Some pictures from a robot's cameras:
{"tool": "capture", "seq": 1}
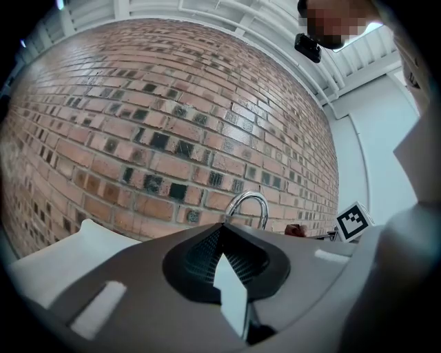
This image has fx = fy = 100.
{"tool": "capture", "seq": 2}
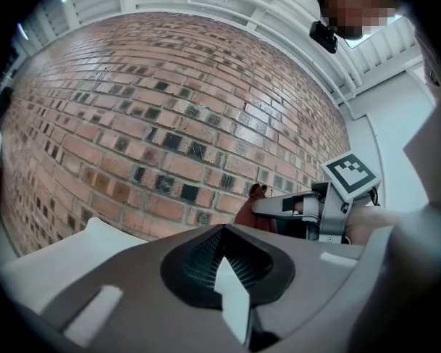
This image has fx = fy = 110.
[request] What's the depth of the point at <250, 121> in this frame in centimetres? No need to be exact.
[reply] 38 centimetres
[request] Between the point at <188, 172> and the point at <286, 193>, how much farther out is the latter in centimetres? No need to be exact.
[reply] 10 centimetres
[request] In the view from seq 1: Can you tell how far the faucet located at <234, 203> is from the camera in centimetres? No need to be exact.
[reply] 23 centimetres
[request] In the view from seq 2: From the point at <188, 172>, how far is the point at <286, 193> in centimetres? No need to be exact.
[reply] 38 centimetres
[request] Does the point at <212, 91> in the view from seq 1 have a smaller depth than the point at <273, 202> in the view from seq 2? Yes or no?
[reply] no
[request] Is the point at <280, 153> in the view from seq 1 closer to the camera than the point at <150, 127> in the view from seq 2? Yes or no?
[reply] no
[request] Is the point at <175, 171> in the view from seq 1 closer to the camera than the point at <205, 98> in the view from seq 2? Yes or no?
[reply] yes
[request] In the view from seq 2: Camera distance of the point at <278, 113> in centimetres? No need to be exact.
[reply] 43 centimetres
